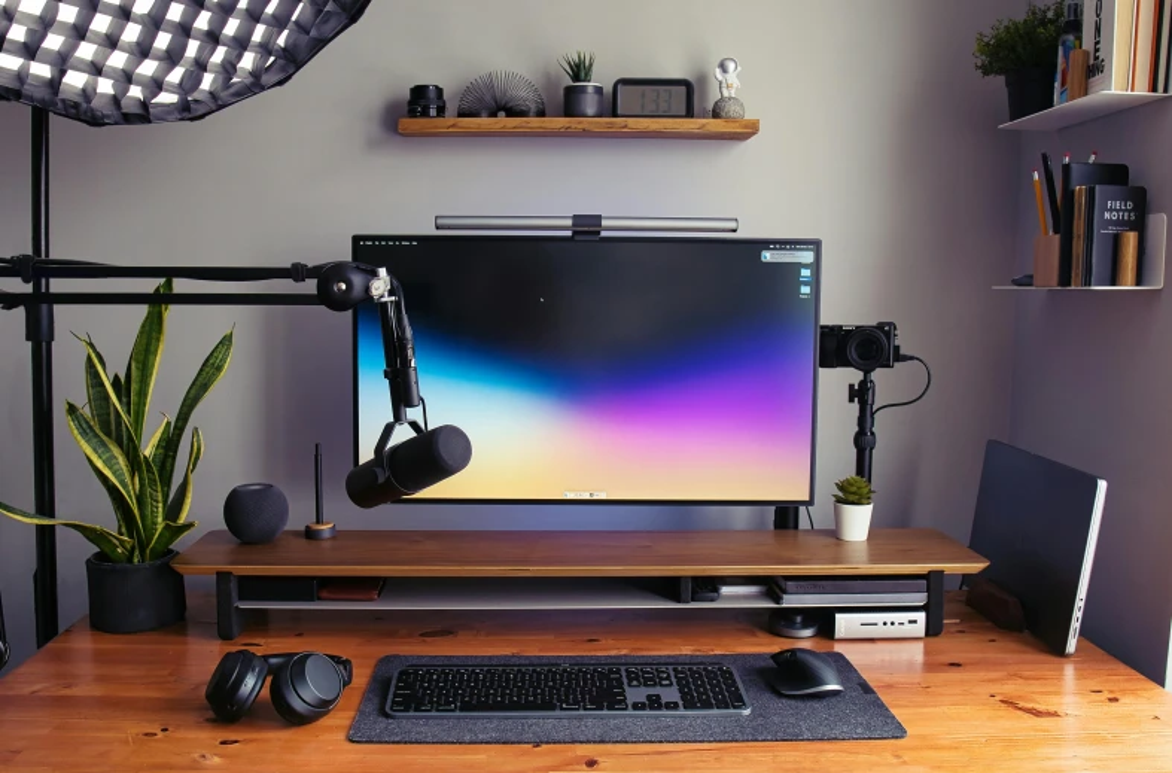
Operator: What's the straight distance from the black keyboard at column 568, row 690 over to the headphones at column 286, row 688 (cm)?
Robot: 33.5cm.
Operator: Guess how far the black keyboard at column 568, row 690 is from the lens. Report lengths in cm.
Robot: 185.5cm.
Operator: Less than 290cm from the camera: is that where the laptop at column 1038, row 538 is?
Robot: Yes.
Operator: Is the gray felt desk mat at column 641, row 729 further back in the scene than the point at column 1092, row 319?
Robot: No.
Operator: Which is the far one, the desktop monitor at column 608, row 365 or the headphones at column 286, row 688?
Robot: The desktop monitor.
